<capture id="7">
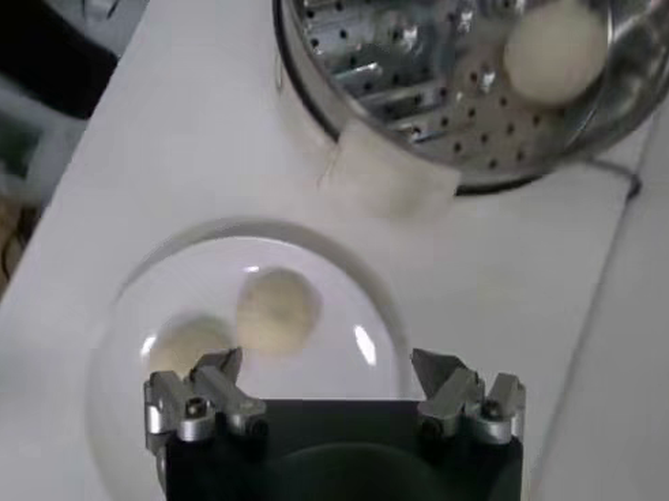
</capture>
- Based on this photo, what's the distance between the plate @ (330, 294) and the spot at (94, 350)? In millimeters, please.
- 242 mm
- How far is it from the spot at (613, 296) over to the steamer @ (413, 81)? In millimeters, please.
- 349 mm
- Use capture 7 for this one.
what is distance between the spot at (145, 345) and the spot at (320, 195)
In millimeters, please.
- 236 mm
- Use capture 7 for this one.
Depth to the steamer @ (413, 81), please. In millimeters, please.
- 359 mm
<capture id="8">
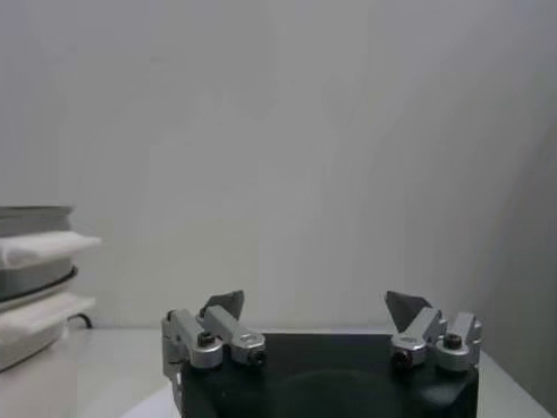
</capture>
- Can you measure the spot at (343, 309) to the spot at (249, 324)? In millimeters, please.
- 168 mm
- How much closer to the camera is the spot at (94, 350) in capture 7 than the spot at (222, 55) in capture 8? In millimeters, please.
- 202 mm
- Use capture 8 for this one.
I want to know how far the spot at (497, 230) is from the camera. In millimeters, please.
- 623 mm
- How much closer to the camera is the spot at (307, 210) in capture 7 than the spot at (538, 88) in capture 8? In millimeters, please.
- 128 mm
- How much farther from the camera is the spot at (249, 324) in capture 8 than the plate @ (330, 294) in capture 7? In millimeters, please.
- 201 mm
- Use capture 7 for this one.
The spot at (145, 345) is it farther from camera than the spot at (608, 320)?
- nope
